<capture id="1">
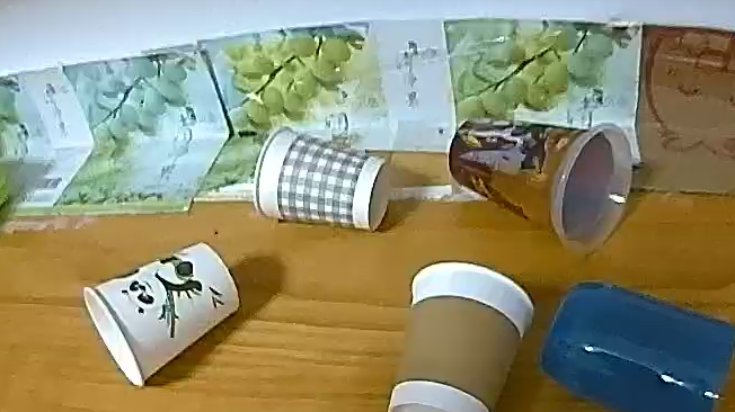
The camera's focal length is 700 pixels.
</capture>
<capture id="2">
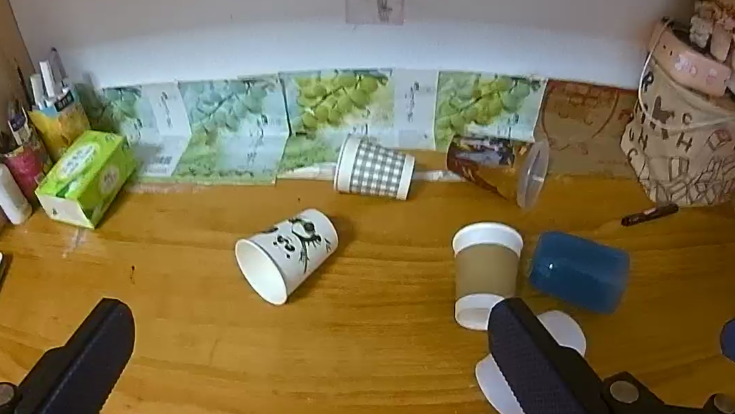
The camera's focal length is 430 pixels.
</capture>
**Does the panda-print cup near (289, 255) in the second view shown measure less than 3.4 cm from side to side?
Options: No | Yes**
No

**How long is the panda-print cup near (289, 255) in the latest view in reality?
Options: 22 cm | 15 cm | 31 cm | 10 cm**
10 cm

